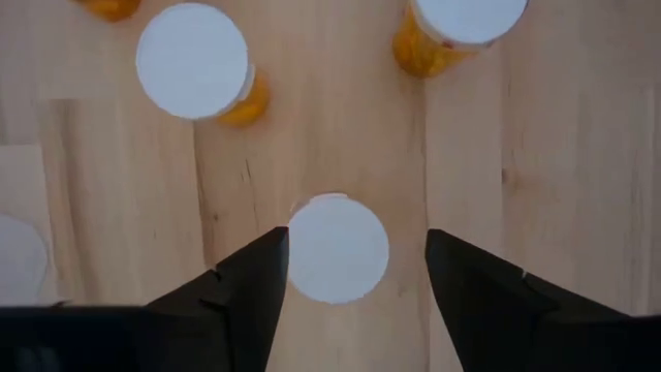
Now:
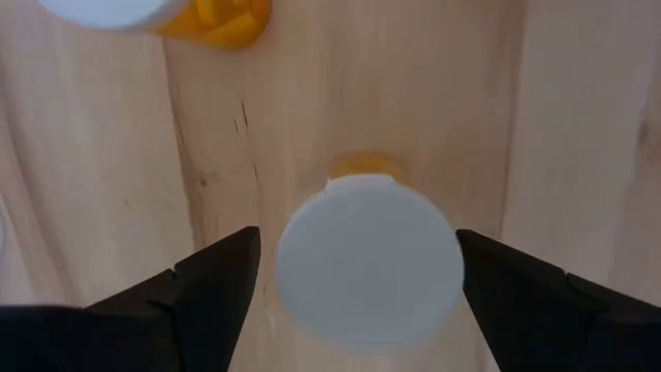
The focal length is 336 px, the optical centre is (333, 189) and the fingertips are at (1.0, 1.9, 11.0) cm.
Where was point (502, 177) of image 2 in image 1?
[424, 206]
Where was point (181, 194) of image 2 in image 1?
[198, 227]
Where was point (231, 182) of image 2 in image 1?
[237, 217]
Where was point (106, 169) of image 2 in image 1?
[140, 209]
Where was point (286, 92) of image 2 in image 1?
[277, 154]
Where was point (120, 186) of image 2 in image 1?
[149, 221]
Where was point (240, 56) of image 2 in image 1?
[245, 131]
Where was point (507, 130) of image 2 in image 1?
[423, 175]
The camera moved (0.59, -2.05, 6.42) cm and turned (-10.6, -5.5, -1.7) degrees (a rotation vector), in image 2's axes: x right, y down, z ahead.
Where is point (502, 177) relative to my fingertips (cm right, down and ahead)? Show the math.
Same point in image 1: (424, 206)
Lens distortion: small
With the camera's turn undone = (424, 206) rotated by (10.6, 5.5, 1.7) degrees = (461, 146)
Shift in x = 461 - 502 = -41 px
Pixels from centre = 461 - 333 = 128 px
Depth = (focal length × move right - pixels from centre × move ahead) / shift = (336 × 0.59 - 128 × 6.42) / (-41) = (198.24 - 821.76) / (-41) = -623.52 / (-41) = 15.2 cm
Right of the camera = (x - centre x) × depth / focal length = (502 - 333) × 15.2 / 336 = 7.6 cm
Down from the camera = (y - centre y) × depth / focal length = (177 - 189) × 15.2 / 336 = -0.5 cm
From the fingertips = (right, down, depth) - fingertips = (7.6, -0.5, 15.2) - (1.0, 1.9, 11.0) = (6.6, -2.4, 4.2) cm
Between the fingers? no
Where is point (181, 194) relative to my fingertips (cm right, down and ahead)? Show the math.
Same point in image 1: (198, 227)
Lens distortion: small
With the camera's turn undone = (198, 227) rotated by (10.6, 5.5, 1.7) degrees = (234, 161)
Shift in x = 234 - 181 = 53 px
Pixels from centre = 234 - 333 = -99 px
Depth = (focal length × move right - pixels from centre × move ahead) / shift = (336 × 0.59 - (-99) × 6.42) / 53 = (198.24 - (-635.58)) / 53 = 833.82 / 53 = 15.7 cm
Right of the camera = (x - centre x) × depth / focal length = (181 - 333) × 15.7 / 336 = -7.1 cm
Down from the camera = (y - centre y) × depth / focal length = (194 - 189) × 15.7 / 336 = 0.2 cm
From the fingertips = (right, down, depth) - fingertips = (-7.1, 0.2, 15.7) - (1.0, 1.9, 11.0) = (-8.1, -1.7, 4.7) cm
Between the fingers? no
